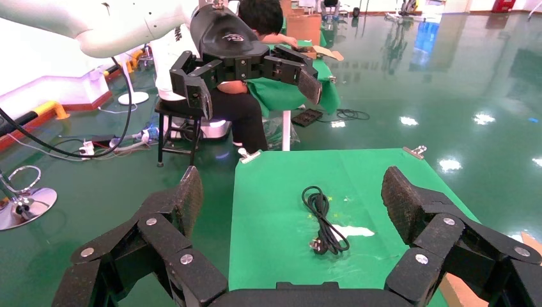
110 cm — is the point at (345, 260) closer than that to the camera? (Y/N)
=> Y
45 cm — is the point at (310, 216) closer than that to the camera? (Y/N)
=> N
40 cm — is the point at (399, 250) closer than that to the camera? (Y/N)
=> N
